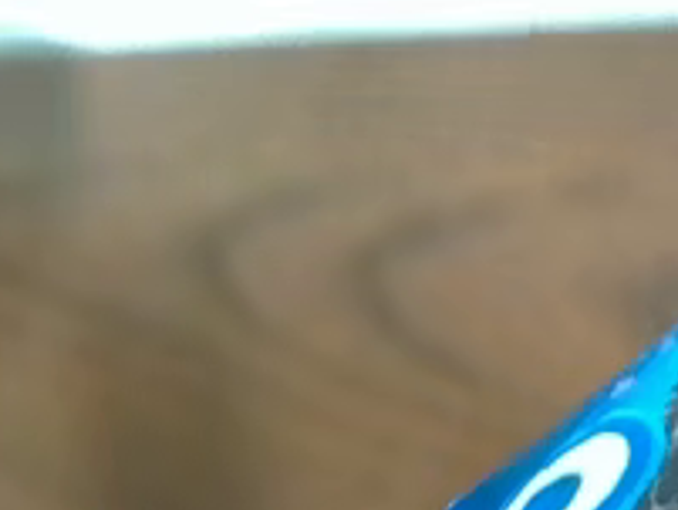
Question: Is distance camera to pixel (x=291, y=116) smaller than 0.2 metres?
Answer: nope

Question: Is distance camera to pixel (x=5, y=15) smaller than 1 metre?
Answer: yep

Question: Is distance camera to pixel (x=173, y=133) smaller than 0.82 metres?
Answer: yep

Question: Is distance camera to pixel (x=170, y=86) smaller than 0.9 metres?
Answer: yep

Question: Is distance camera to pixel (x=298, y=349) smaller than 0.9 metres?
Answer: yep

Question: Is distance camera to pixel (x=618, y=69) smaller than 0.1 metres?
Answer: nope

